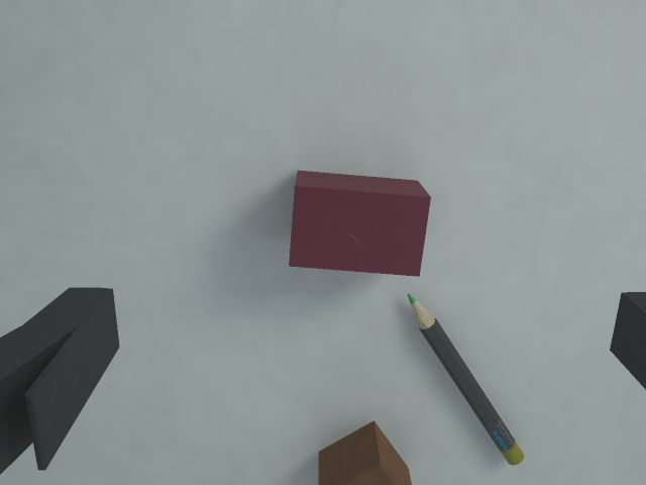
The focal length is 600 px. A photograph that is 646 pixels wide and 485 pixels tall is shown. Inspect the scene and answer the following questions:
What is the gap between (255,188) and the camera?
268 millimetres

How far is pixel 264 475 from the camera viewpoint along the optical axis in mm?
314

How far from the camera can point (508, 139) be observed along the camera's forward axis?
0.860 ft

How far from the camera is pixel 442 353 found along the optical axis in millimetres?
283

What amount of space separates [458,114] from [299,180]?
7.6 cm

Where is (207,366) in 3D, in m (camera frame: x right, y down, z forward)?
(-0.057, 0.061, 0.294)

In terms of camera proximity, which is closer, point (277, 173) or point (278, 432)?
point (277, 173)

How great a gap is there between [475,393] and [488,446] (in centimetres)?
3.9

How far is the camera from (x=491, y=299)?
28.5 cm

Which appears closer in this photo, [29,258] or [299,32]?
[299,32]

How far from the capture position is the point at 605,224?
0.27m

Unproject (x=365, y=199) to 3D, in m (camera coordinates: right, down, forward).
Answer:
(0.017, -0.017, 0.236)

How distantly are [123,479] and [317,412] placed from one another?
0.11m

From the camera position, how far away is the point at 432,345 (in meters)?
0.28

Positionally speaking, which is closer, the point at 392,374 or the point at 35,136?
the point at 35,136

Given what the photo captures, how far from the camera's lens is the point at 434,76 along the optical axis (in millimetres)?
254

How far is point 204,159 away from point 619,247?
0.636ft
